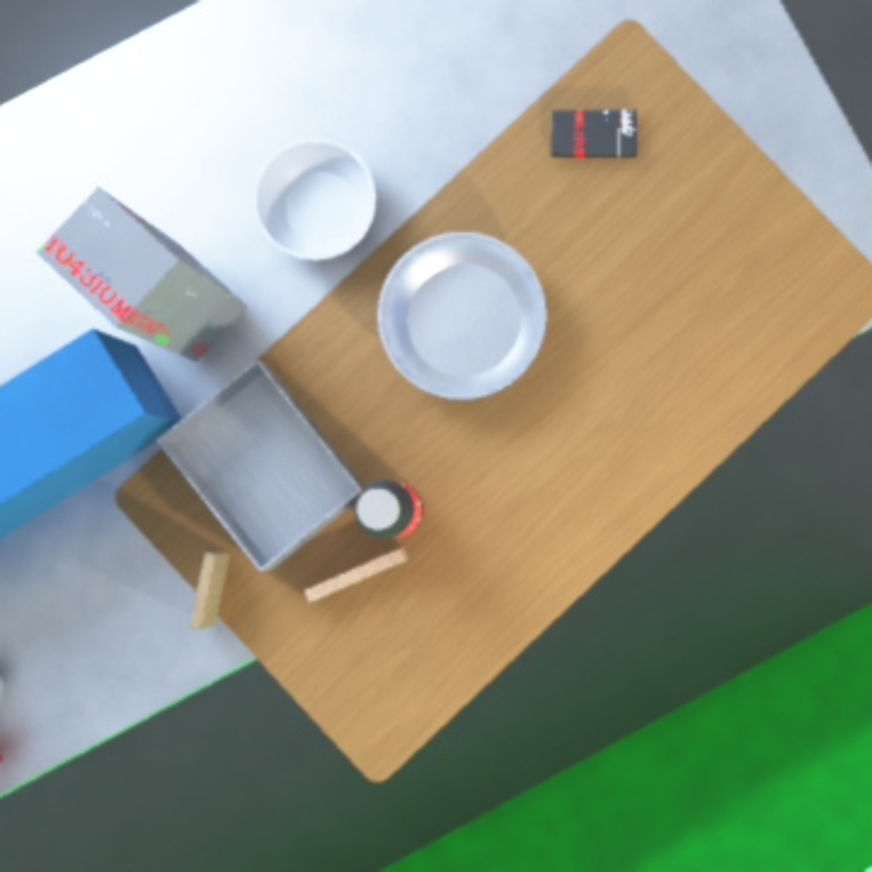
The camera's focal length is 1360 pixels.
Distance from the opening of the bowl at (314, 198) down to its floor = 3.3 centimetres
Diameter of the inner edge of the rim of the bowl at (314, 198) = 9.5 centimetres
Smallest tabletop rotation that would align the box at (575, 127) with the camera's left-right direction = 1°
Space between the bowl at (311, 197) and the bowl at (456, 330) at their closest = 3.7 centimetres
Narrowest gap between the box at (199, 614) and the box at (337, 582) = 7.1 centimetres
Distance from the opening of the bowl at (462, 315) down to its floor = 2.8 centimetres
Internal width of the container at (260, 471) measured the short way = 10.0 centimetres
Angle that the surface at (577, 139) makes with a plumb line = 90°
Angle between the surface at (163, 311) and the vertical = 0°
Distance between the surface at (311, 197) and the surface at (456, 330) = 16.8 centimetres
